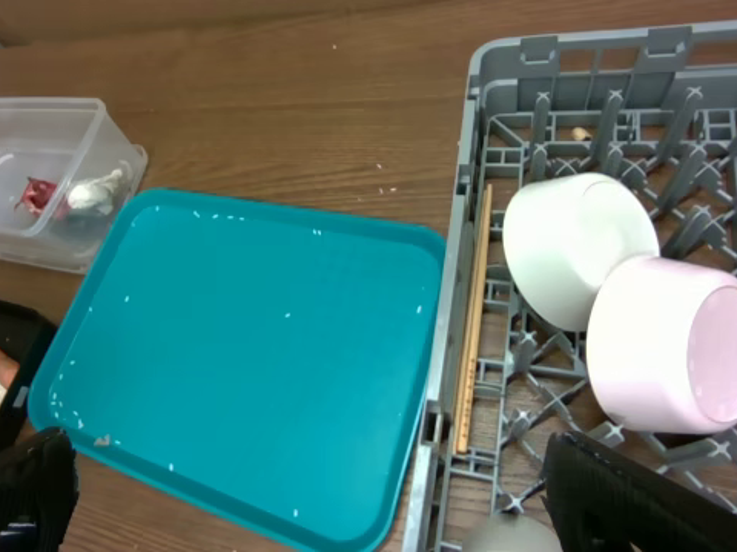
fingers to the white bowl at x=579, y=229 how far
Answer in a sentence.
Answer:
The gap between the jaw tips and the white bowl at x=579, y=229 is about 29.7 centimetres.
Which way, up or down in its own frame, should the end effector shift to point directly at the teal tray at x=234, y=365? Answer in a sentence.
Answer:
For pointing at the teal tray at x=234, y=365, the required vertical shift in gripper coordinates is down.
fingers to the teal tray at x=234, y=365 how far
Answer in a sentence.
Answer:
The gap between the jaw tips and the teal tray at x=234, y=365 is about 41.0 centimetres.
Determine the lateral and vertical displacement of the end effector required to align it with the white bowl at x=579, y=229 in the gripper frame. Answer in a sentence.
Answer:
The alignment correction needed for the white bowl at x=579, y=229 in the gripper frame is 17.5 centimetres right and 3.7 centimetres down.
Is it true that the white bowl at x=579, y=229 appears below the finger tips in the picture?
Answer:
No.
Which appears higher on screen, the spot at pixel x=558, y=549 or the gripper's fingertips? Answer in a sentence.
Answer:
The gripper's fingertips are higher in the picture.
